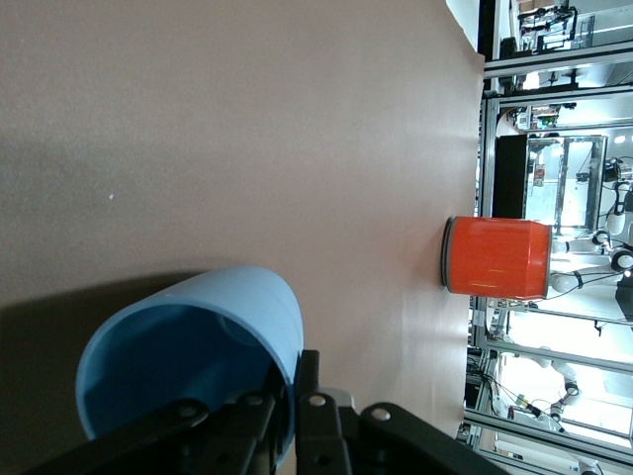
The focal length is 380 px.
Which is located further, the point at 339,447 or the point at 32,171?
the point at 32,171

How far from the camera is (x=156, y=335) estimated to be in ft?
0.583

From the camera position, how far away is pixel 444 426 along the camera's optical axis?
3.289 ft

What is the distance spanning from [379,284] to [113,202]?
0.368 metres

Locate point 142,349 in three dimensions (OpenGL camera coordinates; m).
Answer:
(-0.078, -0.048, -0.169)

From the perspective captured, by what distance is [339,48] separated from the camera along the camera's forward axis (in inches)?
14.06

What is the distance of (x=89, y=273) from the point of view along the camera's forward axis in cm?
16.6

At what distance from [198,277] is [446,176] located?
2.420 ft

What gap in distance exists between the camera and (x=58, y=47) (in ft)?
0.493

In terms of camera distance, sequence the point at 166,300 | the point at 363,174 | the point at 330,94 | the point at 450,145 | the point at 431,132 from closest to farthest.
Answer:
1. the point at 166,300
2. the point at 330,94
3. the point at 363,174
4. the point at 431,132
5. the point at 450,145

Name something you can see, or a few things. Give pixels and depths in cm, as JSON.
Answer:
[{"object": "cup", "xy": [198, 367], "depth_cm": 19.6}]

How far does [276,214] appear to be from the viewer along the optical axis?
286 mm

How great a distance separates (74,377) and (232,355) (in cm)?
8.1

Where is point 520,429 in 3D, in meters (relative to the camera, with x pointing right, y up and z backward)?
(0.670, -0.627, -1.266)

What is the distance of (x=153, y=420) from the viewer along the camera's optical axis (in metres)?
0.108

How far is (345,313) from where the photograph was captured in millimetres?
406

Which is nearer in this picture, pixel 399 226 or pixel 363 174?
pixel 363 174

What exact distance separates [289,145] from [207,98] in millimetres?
87
